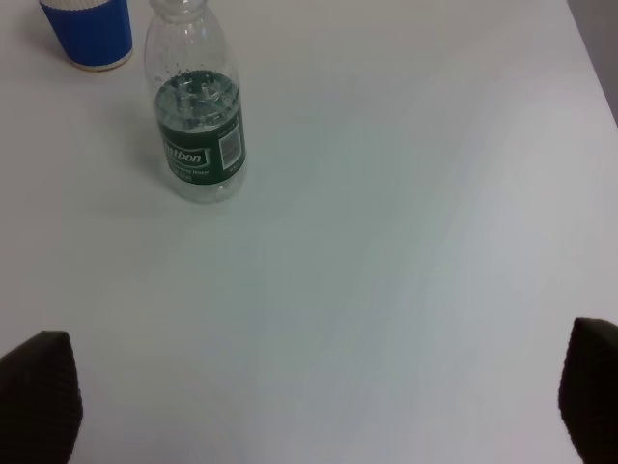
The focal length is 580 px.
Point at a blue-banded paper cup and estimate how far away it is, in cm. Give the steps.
Position in the image: (93, 28)
Endpoints: (57, 35), (130, 35)
Span in pixels = 130 − 57 = 73 px
True span ≈ 6.2 cm
Depth = focal length × true span ÷ span in pixels = 580 × 6.2 ÷ 73 = 49.3 cm
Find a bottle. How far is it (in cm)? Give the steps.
Position in the image: (191, 76)
Endpoints: (154, 107), (238, 89)
Span in pixels = √((238 − 154)² + (107 − 89)²) = 86 px
True span ≈ 5.6 cm
Depth = focal length × true span ÷ span in pixels = 580 × 5.6 ÷ 86 = 37.8 cm
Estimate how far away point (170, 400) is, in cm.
35.6
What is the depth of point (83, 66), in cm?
53.6
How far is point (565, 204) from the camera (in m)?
0.456
